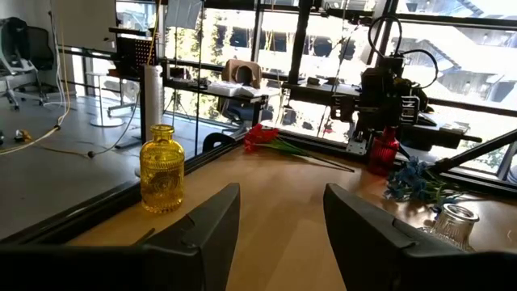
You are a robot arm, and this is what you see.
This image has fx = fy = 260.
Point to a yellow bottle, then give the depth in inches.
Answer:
(161, 170), 14.5 in
